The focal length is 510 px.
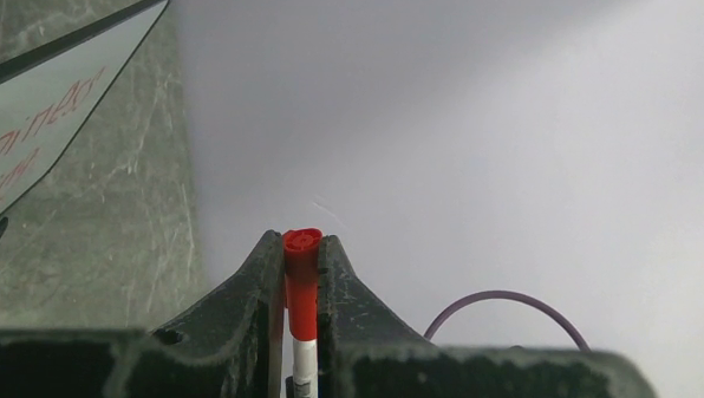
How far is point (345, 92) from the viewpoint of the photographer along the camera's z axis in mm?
859

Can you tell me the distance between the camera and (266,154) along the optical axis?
0.869 m

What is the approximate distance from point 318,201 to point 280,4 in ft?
1.157

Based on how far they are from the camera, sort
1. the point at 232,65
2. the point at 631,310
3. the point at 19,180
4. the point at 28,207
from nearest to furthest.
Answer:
the point at 19,180
the point at 28,207
the point at 631,310
the point at 232,65

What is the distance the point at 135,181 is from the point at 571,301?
669 millimetres

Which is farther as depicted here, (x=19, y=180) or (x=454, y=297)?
(x=454, y=297)

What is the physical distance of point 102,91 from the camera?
388 millimetres

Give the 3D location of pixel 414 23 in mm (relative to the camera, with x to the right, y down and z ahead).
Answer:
(104, -296, 851)

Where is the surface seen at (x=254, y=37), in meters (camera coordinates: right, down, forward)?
(-0.172, -0.285, 0.878)

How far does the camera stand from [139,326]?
60.3 centimetres

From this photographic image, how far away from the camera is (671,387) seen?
2.626ft

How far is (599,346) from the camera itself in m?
0.810

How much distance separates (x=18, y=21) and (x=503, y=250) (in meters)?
0.714

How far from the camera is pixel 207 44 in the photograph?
0.887 m

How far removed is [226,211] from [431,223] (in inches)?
13.72

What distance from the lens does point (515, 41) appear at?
2.734ft

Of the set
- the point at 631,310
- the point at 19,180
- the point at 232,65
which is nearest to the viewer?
the point at 19,180

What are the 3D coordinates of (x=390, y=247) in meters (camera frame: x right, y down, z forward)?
(0.062, 0.078, 0.845)

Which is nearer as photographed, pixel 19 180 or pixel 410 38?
pixel 19 180

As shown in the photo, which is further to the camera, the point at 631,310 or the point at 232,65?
the point at 232,65

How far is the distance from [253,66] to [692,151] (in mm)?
720

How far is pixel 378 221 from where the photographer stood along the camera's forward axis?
847mm
